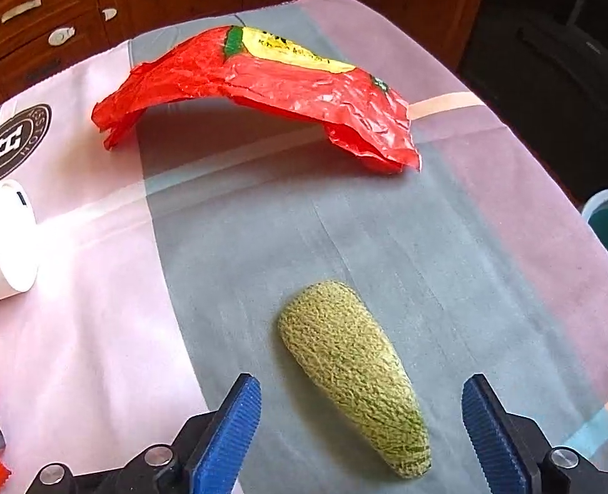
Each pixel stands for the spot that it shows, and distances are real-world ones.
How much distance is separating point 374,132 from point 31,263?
18.9cm

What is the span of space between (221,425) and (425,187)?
0.15 meters

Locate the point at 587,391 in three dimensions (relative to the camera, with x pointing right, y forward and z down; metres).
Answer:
(0.127, 0.131, 0.064)

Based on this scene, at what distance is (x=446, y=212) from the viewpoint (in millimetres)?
182

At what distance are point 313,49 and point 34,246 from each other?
0.23 meters

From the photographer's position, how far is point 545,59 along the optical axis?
616mm

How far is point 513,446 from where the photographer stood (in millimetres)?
69

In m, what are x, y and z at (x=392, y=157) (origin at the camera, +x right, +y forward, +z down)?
(0.042, 0.181, -0.044)

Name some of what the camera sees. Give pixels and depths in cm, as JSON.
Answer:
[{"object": "crumpled red plastic bag", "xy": [258, 89], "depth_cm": 16.1}, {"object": "green melon rind", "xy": [354, 376], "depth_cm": 12.4}]

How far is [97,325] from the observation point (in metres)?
0.15

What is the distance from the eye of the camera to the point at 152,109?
22.5 cm

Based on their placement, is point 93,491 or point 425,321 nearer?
point 93,491

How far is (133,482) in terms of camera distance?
0.210ft

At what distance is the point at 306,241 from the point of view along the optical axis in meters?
0.17

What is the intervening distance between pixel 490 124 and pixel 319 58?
4.59 inches

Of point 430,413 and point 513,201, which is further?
point 513,201

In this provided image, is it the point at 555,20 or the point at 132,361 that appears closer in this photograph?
the point at 132,361

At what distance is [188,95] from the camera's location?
0.514 ft
